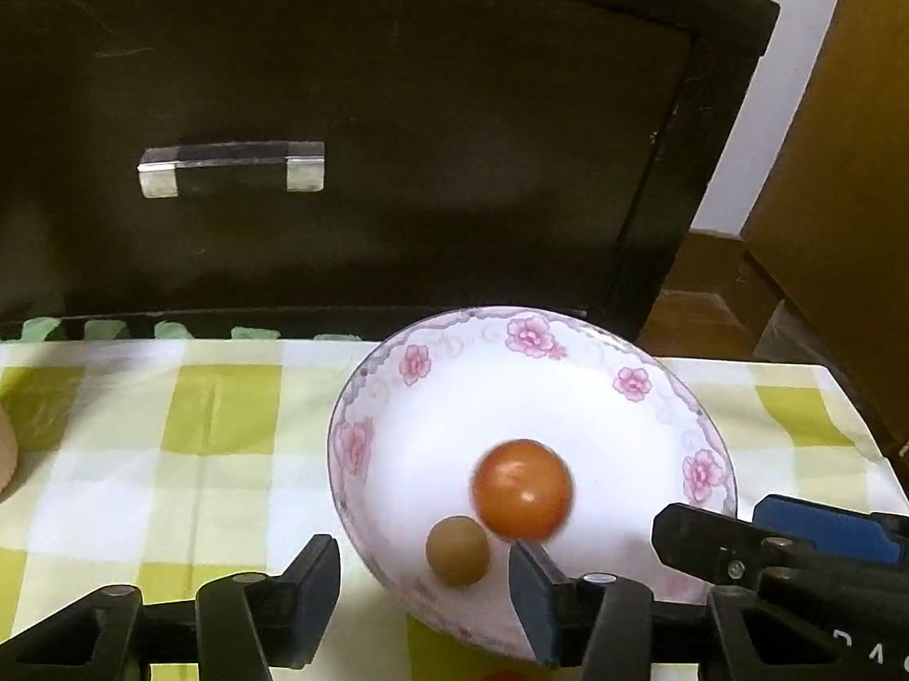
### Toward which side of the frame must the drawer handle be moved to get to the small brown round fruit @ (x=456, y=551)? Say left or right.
right

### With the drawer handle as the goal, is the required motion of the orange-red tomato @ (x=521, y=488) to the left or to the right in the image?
left

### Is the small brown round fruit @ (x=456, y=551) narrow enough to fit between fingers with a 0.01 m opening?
no

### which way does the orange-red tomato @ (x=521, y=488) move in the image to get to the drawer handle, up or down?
up

